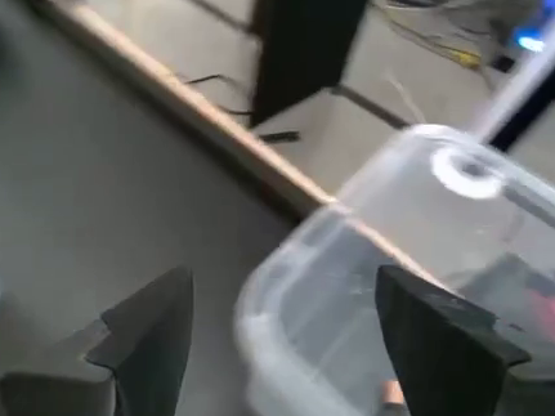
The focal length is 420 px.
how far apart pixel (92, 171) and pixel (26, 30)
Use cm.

23.7 cm.

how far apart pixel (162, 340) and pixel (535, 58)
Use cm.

152.5 cm.

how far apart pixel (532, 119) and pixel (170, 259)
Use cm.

140.4 cm.

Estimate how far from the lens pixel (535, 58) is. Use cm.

130.2 cm.

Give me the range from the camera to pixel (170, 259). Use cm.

34.3 cm.

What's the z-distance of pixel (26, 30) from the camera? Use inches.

18.6 in.

